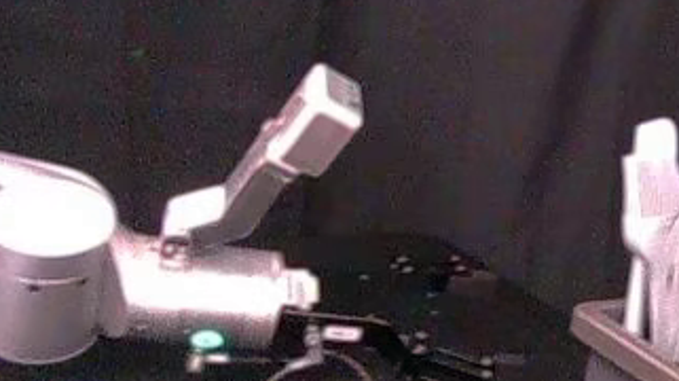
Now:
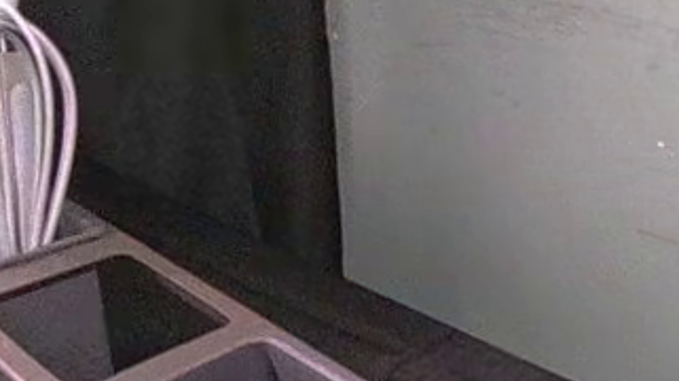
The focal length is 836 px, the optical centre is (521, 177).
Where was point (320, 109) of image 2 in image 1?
hidden
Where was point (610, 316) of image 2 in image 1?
out of view
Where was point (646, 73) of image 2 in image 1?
out of view
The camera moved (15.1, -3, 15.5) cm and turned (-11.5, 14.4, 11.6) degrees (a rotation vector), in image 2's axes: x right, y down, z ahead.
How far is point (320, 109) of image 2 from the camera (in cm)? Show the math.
Match in image 1: hidden, so can't triangulate
Depth ≈ 93.9 cm
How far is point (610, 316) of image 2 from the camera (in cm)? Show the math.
Match in image 1: out of view, so can't triangulate
Depth ≈ 84.0 cm
